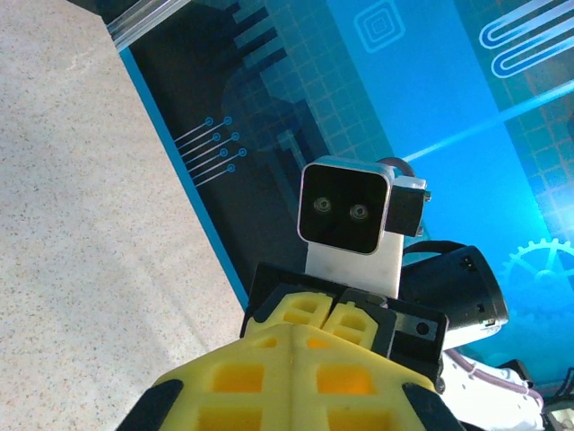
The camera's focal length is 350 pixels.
In camera coordinates, pixel (250, 55) has a depth of 70.8 cm.
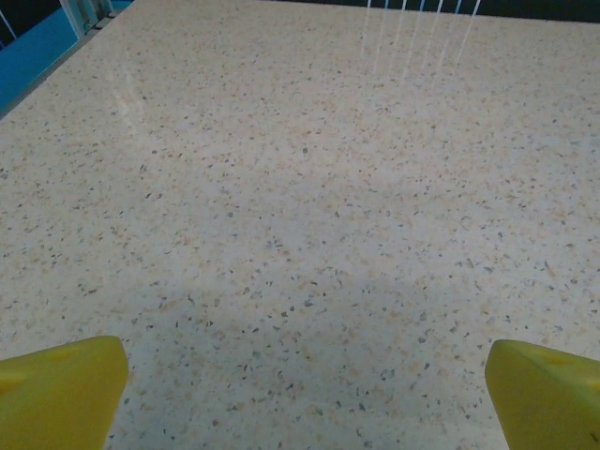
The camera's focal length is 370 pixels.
In camera coordinates, pixel (234, 148) has a depth of 24.3 cm.
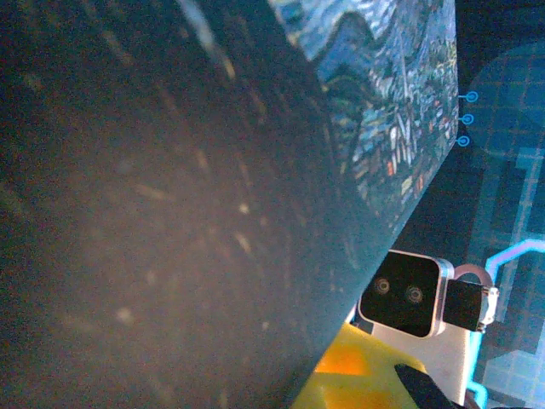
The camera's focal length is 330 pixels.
In camera coordinates, pixel (123, 299) has a depth of 3.4 cm.
